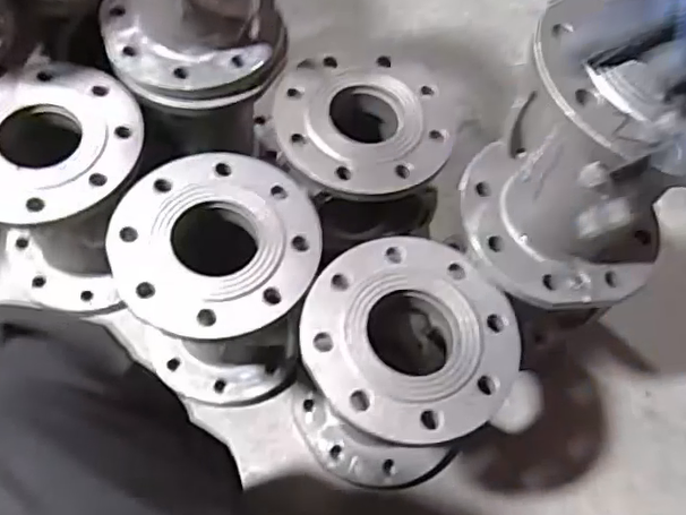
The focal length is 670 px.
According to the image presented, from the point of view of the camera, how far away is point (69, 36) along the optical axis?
825mm

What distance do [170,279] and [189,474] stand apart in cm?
28.9

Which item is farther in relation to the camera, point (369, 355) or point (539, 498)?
point (539, 498)

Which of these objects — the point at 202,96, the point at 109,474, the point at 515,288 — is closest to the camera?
the point at 109,474

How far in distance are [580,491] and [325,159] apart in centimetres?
48.8

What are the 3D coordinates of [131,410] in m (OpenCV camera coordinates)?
(-0.112, 0.081, 0.353)

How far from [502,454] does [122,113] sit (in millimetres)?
572

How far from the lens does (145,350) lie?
2.551 feet

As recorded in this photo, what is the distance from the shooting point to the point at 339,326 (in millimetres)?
601

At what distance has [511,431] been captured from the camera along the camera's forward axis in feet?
2.650

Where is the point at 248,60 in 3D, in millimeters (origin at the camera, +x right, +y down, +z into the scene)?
(-101, -210, 713)

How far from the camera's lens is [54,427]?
293 millimetres

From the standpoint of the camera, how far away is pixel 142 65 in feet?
2.227

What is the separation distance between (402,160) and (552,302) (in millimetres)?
208

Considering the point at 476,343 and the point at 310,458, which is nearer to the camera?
the point at 476,343

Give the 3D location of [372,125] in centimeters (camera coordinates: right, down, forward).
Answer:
(3.7, -16.2, 81.9)

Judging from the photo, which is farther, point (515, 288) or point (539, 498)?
point (539, 498)

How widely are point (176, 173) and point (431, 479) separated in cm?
43.8

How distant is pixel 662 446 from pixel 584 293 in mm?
315

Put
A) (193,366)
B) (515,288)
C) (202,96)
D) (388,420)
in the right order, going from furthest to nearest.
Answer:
(193,366) > (202,96) > (515,288) > (388,420)

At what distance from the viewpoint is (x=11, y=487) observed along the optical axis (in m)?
0.278

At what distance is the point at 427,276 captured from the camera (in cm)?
63.7

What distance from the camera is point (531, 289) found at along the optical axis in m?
0.629
